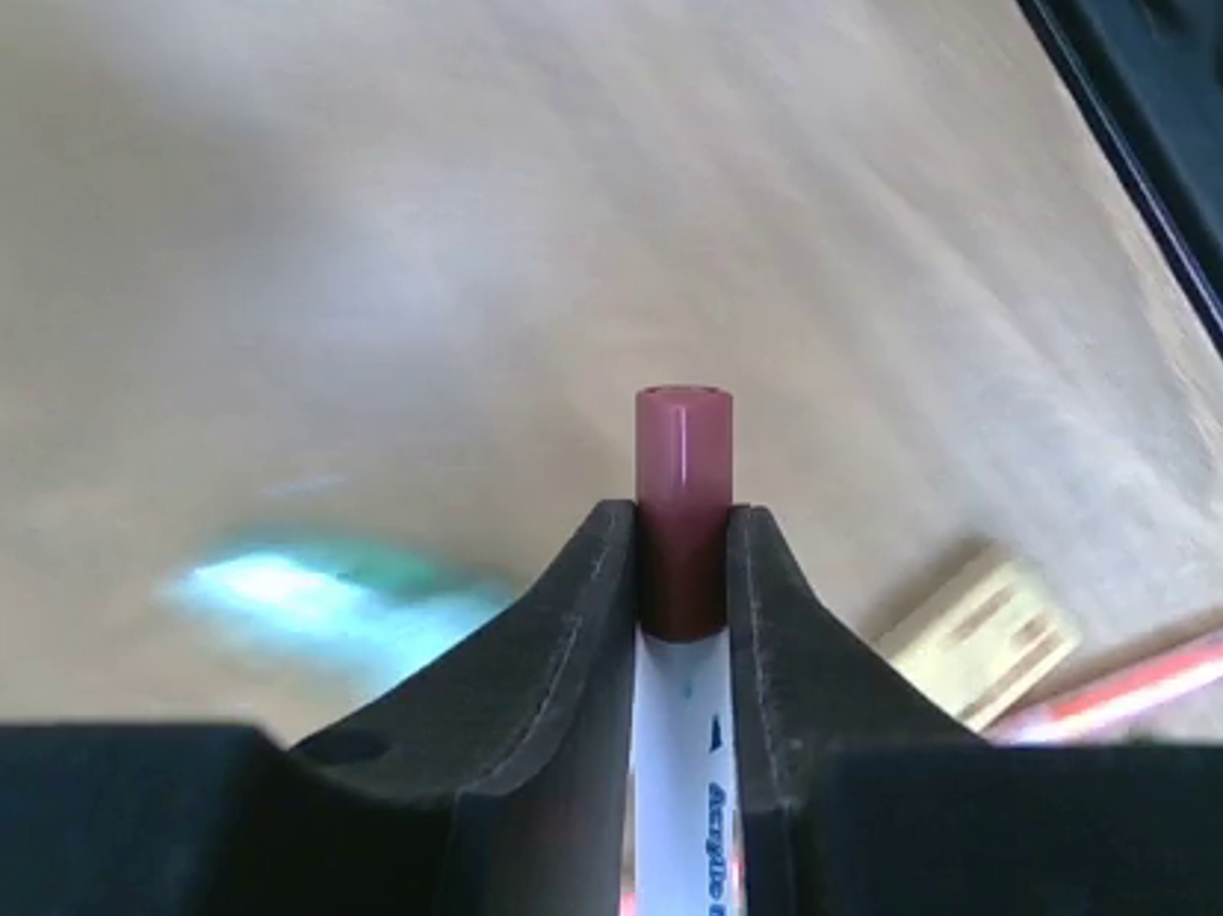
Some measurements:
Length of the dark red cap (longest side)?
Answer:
Approximately 1.2 inches.
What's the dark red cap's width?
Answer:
Approximately 0.4 inches.
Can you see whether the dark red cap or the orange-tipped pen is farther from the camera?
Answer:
The orange-tipped pen.
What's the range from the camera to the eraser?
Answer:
Approximately 8.1 inches.
